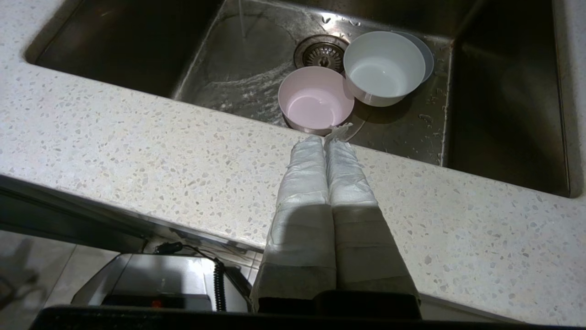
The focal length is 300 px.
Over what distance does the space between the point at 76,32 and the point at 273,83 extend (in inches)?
11.05

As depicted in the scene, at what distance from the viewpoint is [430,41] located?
1.768 ft

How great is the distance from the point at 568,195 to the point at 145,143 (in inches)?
13.48

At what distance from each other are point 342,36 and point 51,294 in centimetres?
110.3

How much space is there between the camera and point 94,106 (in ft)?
0.82

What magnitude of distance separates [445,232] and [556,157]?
145 millimetres

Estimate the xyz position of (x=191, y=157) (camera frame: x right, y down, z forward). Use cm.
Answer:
(-8.0, -0.6, 23.1)

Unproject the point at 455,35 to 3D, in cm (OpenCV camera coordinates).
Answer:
(28.6, -23.1, 51.9)

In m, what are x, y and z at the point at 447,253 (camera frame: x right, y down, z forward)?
(0.107, 0.061, 0.204)

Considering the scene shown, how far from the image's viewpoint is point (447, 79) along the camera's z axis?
20.07 inches

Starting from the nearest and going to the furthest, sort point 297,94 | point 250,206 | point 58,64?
point 250,206 < point 58,64 < point 297,94

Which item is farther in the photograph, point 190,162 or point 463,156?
point 463,156

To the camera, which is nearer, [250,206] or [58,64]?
[250,206]

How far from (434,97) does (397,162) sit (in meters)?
0.33

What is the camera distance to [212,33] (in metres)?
0.55

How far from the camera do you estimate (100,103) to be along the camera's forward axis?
251 millimetres

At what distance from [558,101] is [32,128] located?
0.47 m

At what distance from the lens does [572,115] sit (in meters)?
0.26

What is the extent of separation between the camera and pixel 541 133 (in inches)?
11.13

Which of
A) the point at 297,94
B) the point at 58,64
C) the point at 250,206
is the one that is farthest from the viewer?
the point at 297,94

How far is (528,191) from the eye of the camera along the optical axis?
0.23 metres

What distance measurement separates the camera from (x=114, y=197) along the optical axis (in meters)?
0.22

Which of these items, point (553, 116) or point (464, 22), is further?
point (464, 22)
